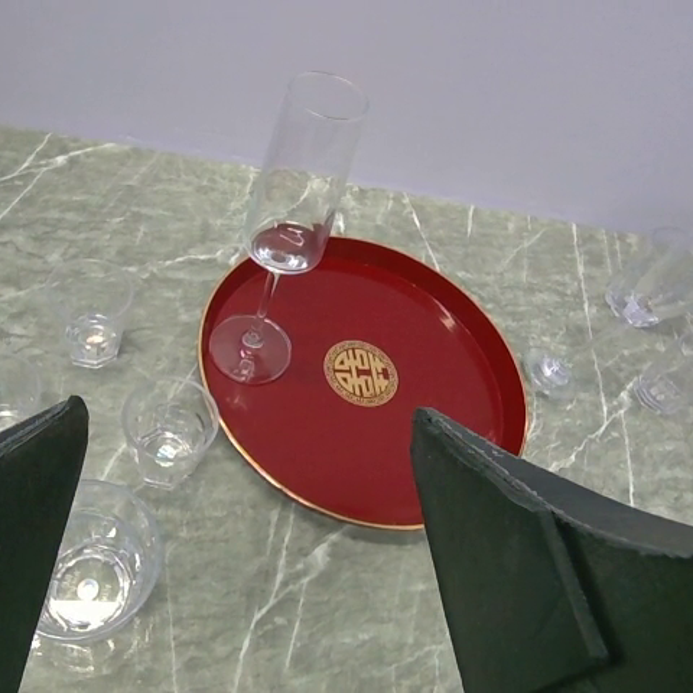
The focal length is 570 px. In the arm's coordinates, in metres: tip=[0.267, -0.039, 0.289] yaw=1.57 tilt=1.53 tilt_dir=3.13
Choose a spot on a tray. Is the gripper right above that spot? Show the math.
Tray: pixel (391, 340)
Spot straight below the gripper: (161, 629)
Error right in the image ≈ 0.188 m
Error up in the image ≈ 0.266 m
Image right, in the arm's axes = (cos(yaw), sin(yaw)) = (cos(1.57), sin(1.57)) = (0.001, 1.000)
Image up, in the arm's axes = (-sin(yaw), cos(yaw)) = (-1.000, 0.001)
Move = error right × image right + error up × image up = 0.188 × (0.001, 1.000) + 0.266 × (-1.000, 0.001) = (-0.266, 0.188) m
Goal = tip + move = (0.267, -0.039) + (-0.266, 0.188) = (0.001, 0.149) m
Distance to move = √((-0.266)² + 0.188²) = 0.326 m
Lined up (within 0.02 m)? 0.326 ≥ 0.02, so no
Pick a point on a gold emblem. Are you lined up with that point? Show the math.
Gold emblem: pixel (360, 371)
Spot straight below the gripper: (161, 629)
Error right in the image ≈ 0.152 m
Error up in the image ≈ 0.223 m
Image right, in the arm's axes = (cos(yaw), sin(yaw)) = (cos(1.57), sin(1.57)) = (0.001, 1.000)
Image up, in the arm's axes = (-sin(yaw), cos(yaw)) = (-1.000, 0.001)
Move = error right × image right + error up × image up = 0.152 × (0.001, 1.000) + 0.223 × (-1.000, 0.001) = (-0.223, 0.152) m
Goal = tip + move = (0.267, -0.039) + (-0.223, 0.152) = (0.044, 0.113) m
Distance to move = √((-0.223)² + 0.152²) = 0.270 m
Lined up (within 0.02 m)? 0.270 ≥ 0.02, so no
